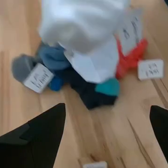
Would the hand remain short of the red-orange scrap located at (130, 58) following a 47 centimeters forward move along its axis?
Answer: no
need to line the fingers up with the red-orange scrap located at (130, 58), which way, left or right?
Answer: right
